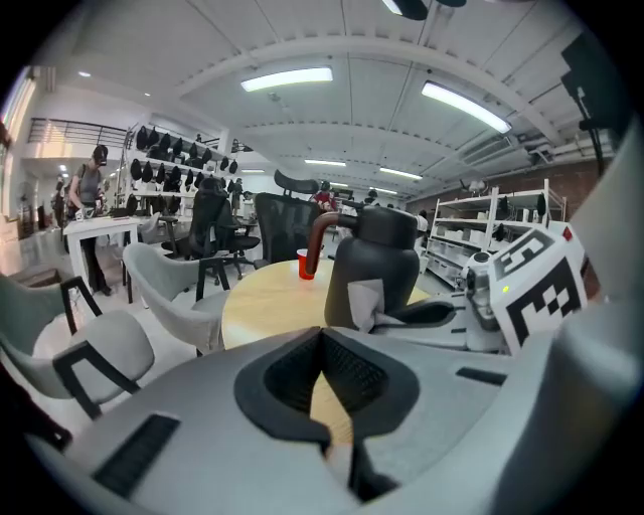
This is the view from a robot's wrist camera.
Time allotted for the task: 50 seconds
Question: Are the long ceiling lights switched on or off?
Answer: The long ceiling lights are switched on.

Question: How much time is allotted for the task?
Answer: 50 seconds

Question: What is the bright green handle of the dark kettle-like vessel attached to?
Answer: The handle is reddish-brown rather than bright green, and it is attached to the side of the dark vessel.

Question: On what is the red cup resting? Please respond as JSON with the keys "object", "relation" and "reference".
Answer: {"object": "red cup", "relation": "on", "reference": "wooden table"}

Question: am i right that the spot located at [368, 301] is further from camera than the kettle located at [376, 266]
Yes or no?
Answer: no

